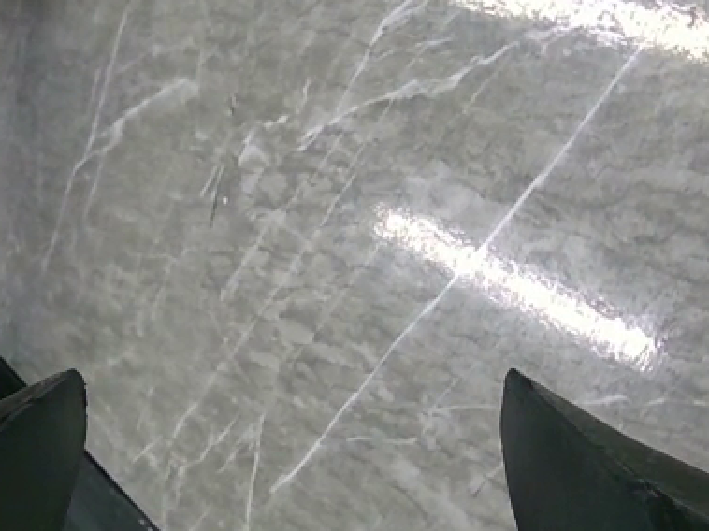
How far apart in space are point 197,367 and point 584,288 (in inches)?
10.38

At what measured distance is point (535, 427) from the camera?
0.125m

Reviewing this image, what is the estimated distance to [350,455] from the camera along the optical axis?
15.18 inches

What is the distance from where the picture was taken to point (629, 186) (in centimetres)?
27.9

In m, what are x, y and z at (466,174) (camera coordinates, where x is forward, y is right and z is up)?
(0.324, 0.048, 0.039)

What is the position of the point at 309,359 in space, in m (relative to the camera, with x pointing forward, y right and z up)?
(0.398, -0.025, -0.052)

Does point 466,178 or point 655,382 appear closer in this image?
point 655,382

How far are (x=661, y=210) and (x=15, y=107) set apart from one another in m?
0.517

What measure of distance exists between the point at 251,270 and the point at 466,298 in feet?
0.472

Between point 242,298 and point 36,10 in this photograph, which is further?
point 36,10

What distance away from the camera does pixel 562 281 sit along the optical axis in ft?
0.983

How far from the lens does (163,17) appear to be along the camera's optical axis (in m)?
0.453

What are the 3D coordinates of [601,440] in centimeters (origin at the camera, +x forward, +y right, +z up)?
(10.5, 3.5, -2.5)

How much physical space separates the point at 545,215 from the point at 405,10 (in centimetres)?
11.4

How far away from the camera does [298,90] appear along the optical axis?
0.385m

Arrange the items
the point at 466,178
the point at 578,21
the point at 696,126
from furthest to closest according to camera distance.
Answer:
the point at 466,178 → the point at 578,21 → the point at 696,126

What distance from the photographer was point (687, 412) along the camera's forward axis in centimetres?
27.3

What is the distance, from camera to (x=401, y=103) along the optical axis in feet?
1.124

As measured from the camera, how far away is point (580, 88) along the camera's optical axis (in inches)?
11.32

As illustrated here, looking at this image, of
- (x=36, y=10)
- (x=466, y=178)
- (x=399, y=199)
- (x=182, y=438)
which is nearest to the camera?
(x=466, y=178)

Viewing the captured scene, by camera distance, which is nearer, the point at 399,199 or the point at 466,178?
the point at 466,178

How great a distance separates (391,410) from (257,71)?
19.5 centimetres

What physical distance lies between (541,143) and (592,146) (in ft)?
0.070
